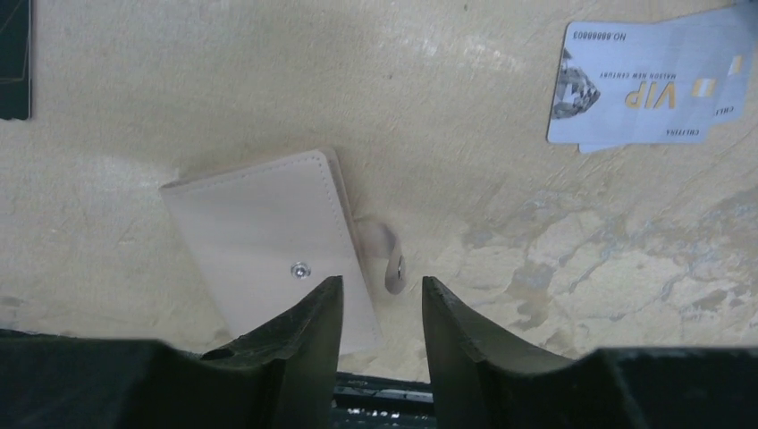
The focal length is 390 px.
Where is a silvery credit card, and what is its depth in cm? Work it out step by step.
Position in the image: (643, 71)
Opposite edges: (639, 142), (643, 24)
Size in the image = sqrt((643 - 639)^2 + (142 - 24)^2) = 118 px
Physical size ≈ 5.5 cm
Depth = focal length * physical size / size in the image = 390 * 5.5 / 118 = 18.2 cm
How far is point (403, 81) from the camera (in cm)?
17.2
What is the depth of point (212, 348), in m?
0.218
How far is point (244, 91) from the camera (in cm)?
16.6
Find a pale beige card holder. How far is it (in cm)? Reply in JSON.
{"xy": [261, 214], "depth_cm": 17.3}
